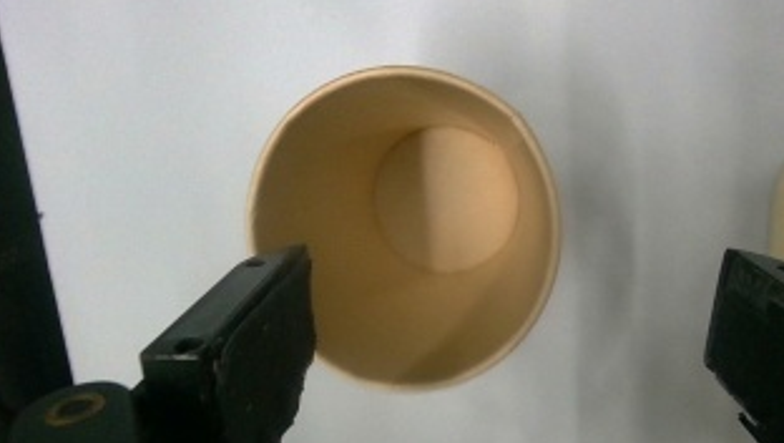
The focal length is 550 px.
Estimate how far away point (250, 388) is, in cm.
7.3
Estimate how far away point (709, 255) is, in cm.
19.5
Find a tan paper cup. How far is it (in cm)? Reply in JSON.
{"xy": [403, 182], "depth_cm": 19.8}
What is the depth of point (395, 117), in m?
0.16
